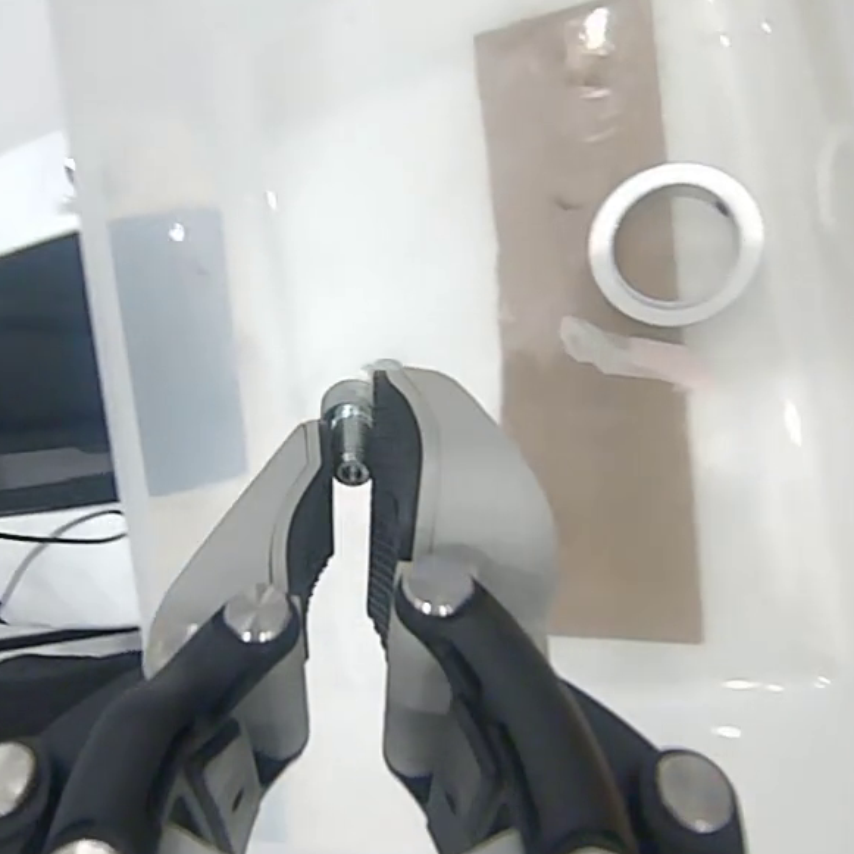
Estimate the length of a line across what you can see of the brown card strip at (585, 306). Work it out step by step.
Physical size ≈ 21.4 cm
Edge pixels: (560, 11), (614, 638)
Size in pixels = √((614 − 560)² + (638 − 11)²) = 629 px
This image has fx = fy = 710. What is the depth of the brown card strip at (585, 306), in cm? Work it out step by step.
Depth = focal length × physical size ÷ size in pixels = 710 × 21.4 ÷ 629 = 24.2 cm
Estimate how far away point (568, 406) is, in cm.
24.3
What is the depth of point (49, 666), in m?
0.81
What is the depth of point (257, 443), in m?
0.29
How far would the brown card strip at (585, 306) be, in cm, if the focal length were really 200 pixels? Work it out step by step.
Depth = focal length × physical size ÷ size in pixels = 200 × 21.4 ÷ 629 = 6.8 cm
